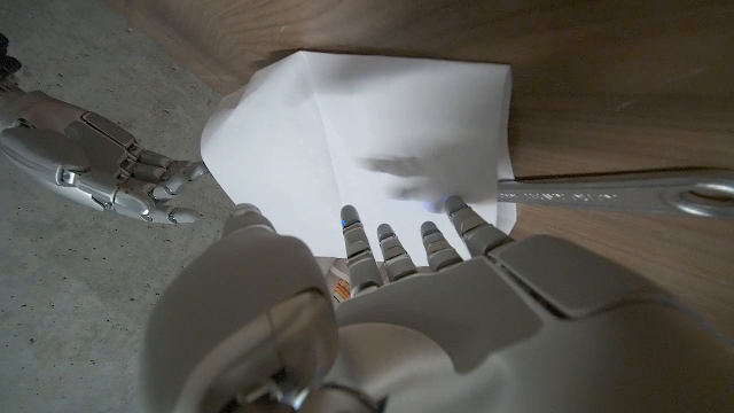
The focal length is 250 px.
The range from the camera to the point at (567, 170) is one hundred thirty-six millimetres.
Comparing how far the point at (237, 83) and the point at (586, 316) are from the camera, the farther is the point at (237, 83).
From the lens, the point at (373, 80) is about one hundred forty-five millimetres away.
